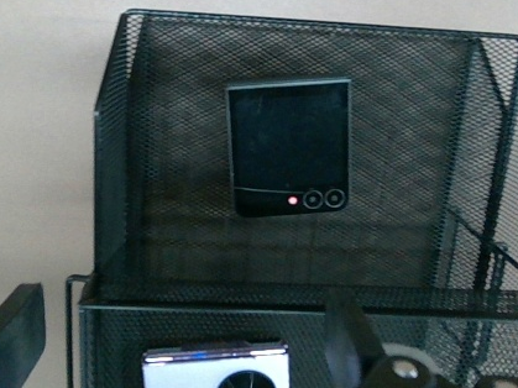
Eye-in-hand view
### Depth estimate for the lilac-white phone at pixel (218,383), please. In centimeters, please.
24.2

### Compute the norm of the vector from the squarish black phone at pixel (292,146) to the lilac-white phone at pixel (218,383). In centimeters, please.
13.3

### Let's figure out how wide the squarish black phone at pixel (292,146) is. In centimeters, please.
6.9

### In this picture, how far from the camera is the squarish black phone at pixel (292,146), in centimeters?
28.2

